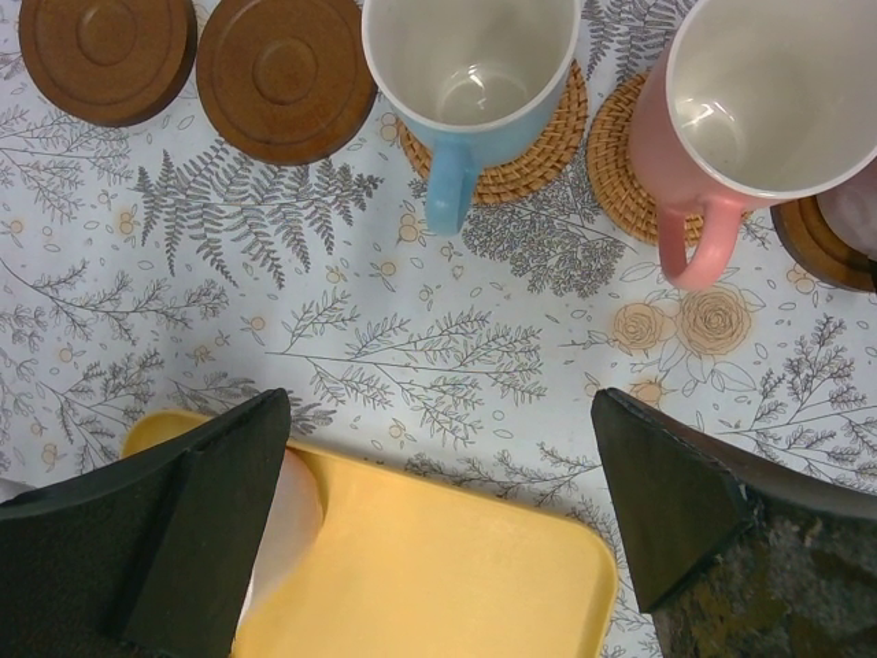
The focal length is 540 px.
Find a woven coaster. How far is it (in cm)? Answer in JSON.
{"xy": [625, 202], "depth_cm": 29.1}
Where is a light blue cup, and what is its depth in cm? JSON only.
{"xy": [473, 71], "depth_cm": 29.4}
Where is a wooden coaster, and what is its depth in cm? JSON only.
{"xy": [107, 61], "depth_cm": 32.4}
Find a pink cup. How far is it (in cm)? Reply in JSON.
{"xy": [757, 110], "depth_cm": 25.9}
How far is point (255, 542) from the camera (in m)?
0.124
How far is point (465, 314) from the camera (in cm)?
31.2
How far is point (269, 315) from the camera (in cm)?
32.7
